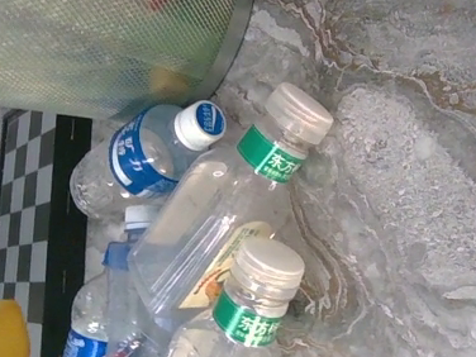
1. Is it accurate to tell a viewer of this photo that the blue-capped bottle at (136, 166) sits on the right side of the white-capped bottle at (232, 198)?
no
2. If the image were flipped only top to bottom, which side of the blue-capped bottle at (136, 166) would the white-capped bottle at (232, 198) be on, left or right?
right
